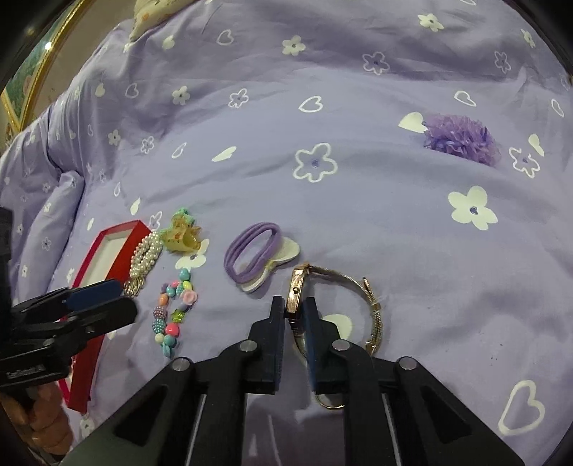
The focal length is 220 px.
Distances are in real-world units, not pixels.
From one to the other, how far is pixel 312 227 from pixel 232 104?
1.037ft

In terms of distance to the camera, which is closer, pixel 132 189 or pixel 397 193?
pixel 397 193

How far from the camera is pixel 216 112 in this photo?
34.0cm

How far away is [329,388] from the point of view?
66mm

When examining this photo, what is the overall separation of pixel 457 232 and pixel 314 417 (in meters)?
0.146

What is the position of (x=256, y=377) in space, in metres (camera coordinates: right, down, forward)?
(-0.012, 0.046, 0.067)

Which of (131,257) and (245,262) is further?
(131,257)

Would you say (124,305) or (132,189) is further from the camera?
(132,189)

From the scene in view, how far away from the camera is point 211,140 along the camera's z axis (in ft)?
1.012

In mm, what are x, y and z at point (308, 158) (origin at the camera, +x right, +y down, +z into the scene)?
(16, -84, 200)

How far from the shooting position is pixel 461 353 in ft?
0.271

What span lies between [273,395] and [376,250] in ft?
0.366

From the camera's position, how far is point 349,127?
225 millimetres

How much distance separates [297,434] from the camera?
0.294ft

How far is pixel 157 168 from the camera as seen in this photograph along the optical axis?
354 millimetres

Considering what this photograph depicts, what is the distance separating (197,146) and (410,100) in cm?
33.5

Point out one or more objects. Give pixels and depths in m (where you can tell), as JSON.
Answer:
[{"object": "purple fabric flower", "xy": [462, 138], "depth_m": 0.133}, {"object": "pearl bracelet", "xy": [147, 258]}, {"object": "gold watch", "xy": [296, 290], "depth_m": 0.130}, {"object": "red box", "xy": [122, 229], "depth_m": 0.293}]

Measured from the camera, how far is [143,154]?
39.2 centimetres
